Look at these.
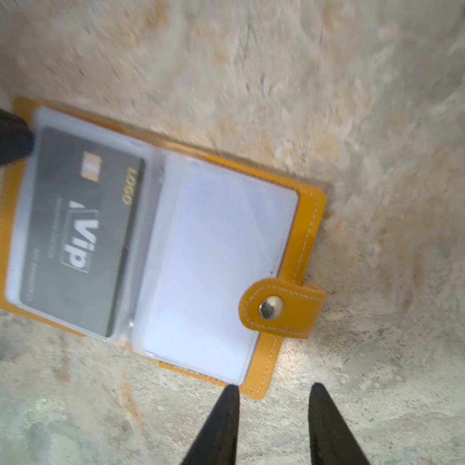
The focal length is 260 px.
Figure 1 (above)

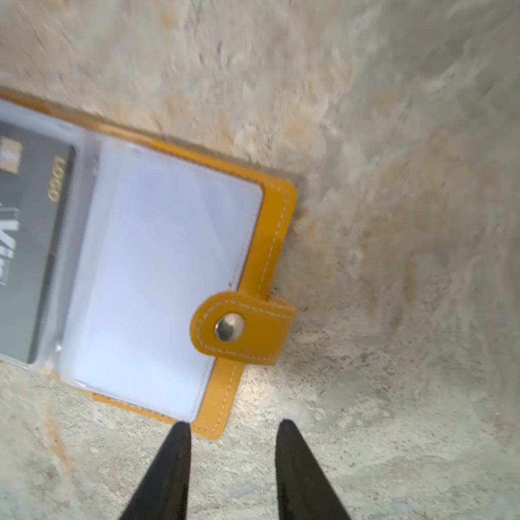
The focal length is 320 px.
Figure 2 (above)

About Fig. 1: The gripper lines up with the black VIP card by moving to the left.
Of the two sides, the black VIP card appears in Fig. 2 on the left.
